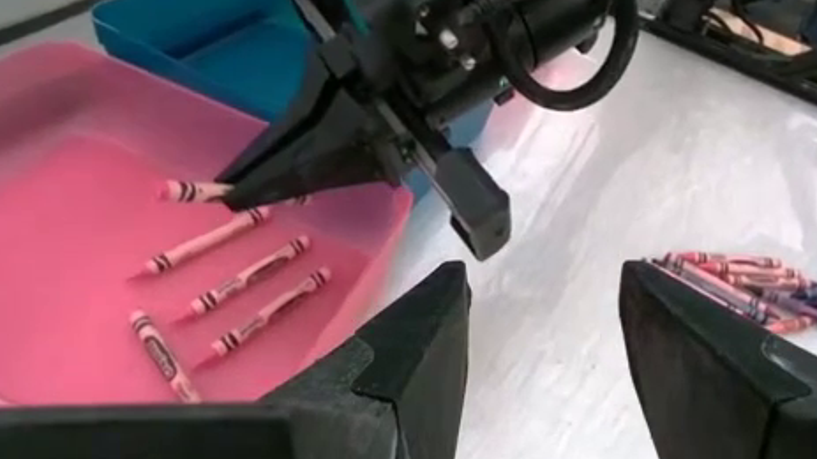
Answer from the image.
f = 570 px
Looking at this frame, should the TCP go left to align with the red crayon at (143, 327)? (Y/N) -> Y.
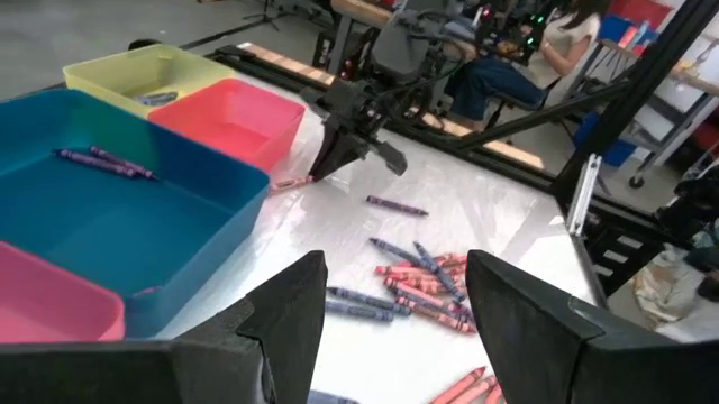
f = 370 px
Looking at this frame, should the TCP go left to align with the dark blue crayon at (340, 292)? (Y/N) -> Y.
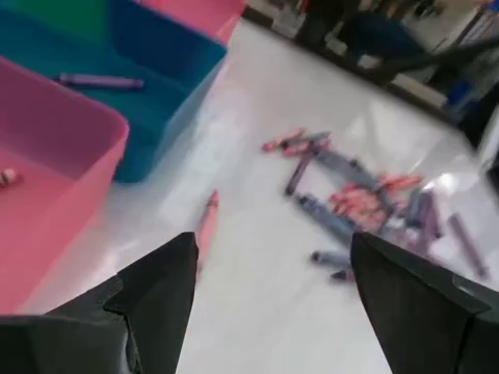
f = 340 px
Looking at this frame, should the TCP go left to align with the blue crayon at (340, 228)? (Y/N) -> N.
